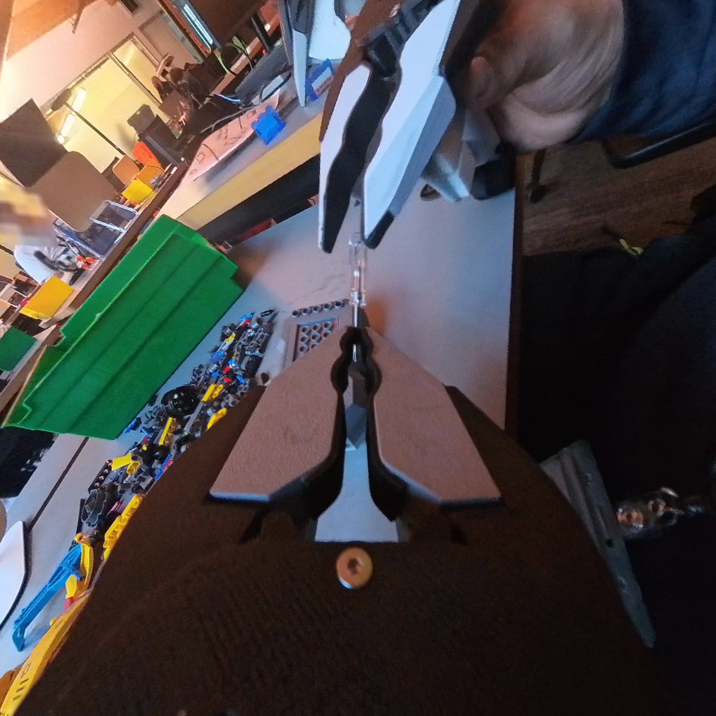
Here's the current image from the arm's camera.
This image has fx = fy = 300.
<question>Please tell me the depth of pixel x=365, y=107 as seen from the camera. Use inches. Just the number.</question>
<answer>6.0</answer>
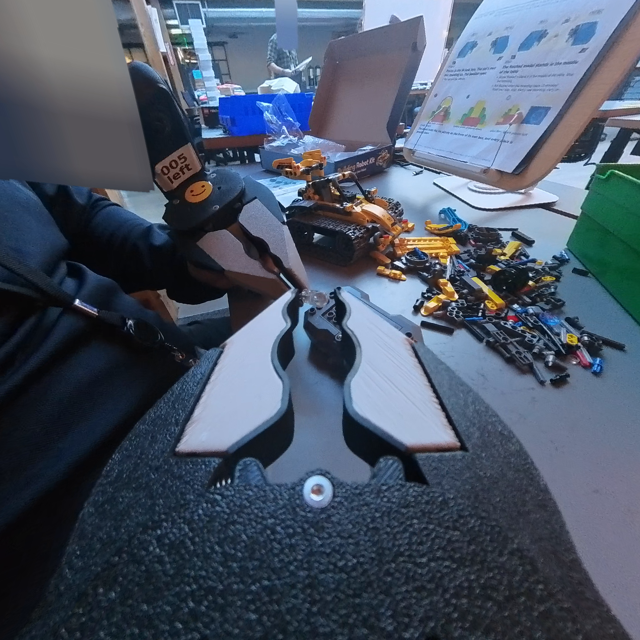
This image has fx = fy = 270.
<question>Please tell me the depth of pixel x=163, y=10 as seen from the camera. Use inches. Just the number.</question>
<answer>176.5</answer>
